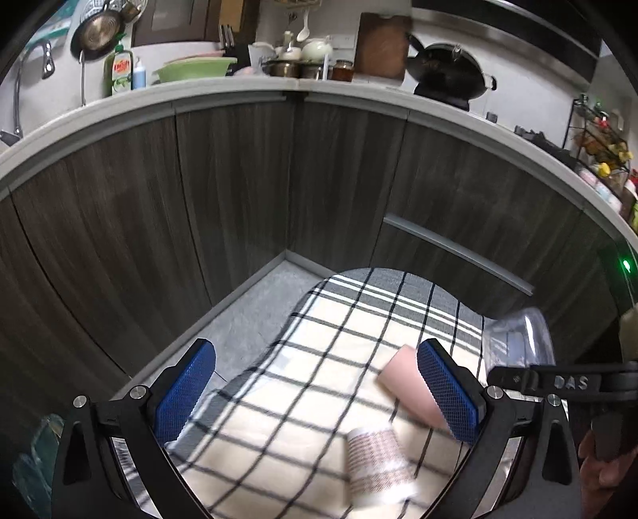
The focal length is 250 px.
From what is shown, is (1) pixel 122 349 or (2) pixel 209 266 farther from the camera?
(2) pixel 209 266

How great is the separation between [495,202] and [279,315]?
86.8 centimetres

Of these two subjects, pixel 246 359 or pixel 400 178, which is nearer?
pixel 400 178

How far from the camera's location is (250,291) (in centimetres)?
103.9

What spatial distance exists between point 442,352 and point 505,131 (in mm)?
652

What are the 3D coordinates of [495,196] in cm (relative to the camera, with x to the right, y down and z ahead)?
(50.4, -21.0, 53.2)

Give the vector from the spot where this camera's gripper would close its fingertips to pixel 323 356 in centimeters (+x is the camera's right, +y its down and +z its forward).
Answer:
(1.0, 8.3, 19.6)

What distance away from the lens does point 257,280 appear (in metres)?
1.06

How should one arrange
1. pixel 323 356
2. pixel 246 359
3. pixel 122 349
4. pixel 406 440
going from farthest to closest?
pixel 246 359 > pixel 122 349 > pixel 323 356 > pixel 406 440

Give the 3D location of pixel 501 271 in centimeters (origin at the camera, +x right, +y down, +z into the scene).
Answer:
(59.5, 0.0, 62.4)

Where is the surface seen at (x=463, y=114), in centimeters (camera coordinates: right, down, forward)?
(37.5, -39.6, 44.3)

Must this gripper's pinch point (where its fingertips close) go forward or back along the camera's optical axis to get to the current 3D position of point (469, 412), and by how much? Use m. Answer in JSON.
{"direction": "back", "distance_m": 0.073}

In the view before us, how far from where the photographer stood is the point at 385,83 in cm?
90.6

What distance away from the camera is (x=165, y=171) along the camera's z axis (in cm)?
45.1

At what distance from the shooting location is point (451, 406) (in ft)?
0.23

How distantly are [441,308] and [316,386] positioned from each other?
0.28 m

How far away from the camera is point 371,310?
398 mm

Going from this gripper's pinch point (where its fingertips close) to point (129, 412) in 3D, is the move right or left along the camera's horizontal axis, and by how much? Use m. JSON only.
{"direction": "left", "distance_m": 0.059}

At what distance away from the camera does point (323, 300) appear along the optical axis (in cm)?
40.6

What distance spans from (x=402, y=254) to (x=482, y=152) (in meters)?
0.44

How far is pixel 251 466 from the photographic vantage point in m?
0.20

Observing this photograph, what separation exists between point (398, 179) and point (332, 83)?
14.38 inches

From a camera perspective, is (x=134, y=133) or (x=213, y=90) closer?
(x=134, y=133)

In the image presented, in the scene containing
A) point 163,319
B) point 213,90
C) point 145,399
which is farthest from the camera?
point 163,319

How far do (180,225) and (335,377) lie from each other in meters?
0.53

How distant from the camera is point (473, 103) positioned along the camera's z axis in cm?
76.1

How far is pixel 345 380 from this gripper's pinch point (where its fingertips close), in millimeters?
207
